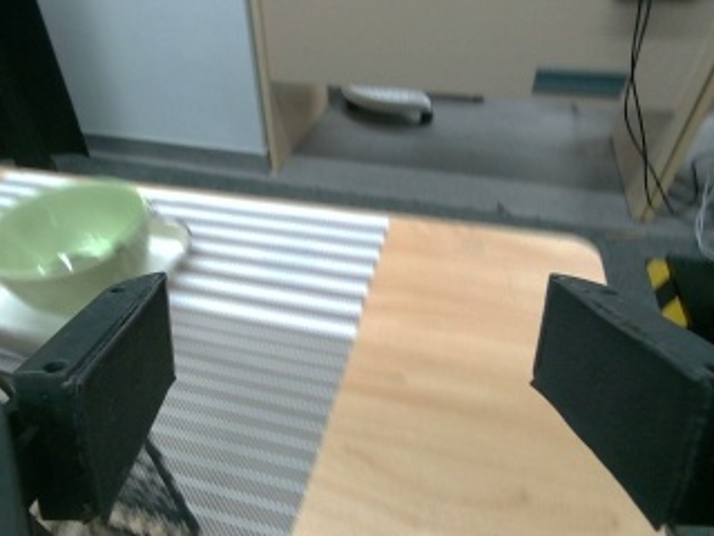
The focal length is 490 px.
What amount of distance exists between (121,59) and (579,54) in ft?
4.536

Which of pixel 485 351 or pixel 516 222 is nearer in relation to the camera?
pixel 485 351

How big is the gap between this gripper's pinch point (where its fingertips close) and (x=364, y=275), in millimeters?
282

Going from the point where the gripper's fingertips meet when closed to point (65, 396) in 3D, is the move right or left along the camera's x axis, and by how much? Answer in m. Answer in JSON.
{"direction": "left", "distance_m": 0.034}

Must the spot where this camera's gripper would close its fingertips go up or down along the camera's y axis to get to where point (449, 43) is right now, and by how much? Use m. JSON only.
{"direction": "up", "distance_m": 0.594}

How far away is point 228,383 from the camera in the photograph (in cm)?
31.2

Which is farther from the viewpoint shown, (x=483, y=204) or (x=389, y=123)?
(x=389, y=123)

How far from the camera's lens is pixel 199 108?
1.597m

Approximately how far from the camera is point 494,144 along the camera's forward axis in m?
1.804

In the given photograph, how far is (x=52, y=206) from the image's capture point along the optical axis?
37.3 cm

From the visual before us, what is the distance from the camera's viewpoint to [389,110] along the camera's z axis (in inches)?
74.93

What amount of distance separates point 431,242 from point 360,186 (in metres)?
1.187

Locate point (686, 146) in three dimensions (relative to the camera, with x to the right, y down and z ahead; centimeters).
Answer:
(82.5, -30.7, 129.7)

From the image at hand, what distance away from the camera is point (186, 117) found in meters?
1.633

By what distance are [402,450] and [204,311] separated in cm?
17.9

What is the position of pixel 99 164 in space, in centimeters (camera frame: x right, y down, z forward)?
(-96.6, -38.9, 172.8)

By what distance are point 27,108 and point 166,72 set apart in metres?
0.440

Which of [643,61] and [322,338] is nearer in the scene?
[322,338]

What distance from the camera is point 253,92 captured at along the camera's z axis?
4.946 feet

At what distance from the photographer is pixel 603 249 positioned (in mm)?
1355

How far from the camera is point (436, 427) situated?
0.292 m

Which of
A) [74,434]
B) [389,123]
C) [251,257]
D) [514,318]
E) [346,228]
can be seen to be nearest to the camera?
[74,434]

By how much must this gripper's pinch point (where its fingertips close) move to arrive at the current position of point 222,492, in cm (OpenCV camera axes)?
(-7.2, 11.6, 14.5)

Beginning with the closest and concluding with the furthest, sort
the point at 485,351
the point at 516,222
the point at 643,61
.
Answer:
1. the point at 485,351
2. the point at 643,61
3. the point at 516,222

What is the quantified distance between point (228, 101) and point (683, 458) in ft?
5.438

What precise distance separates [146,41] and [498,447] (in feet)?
5.422

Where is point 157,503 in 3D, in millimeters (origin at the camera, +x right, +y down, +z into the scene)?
(-105, 124, 244)
